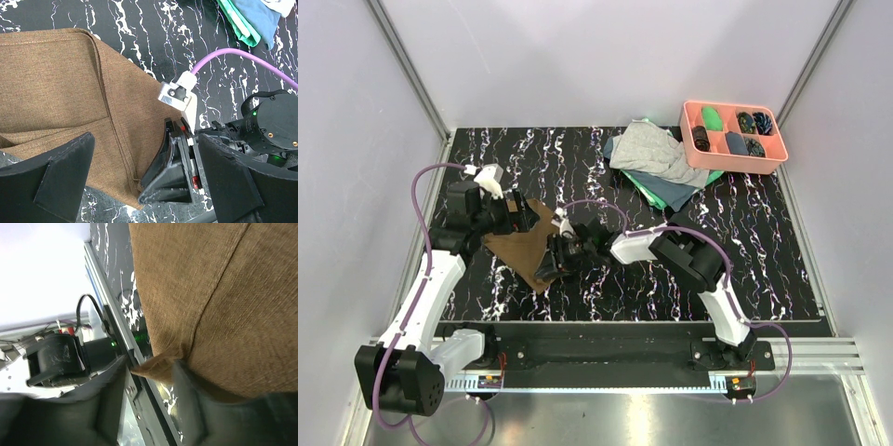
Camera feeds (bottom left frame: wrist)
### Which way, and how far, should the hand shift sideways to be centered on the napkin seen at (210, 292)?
Right: 3.6 centimeters.

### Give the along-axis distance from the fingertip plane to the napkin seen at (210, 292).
0.6 centimeters.

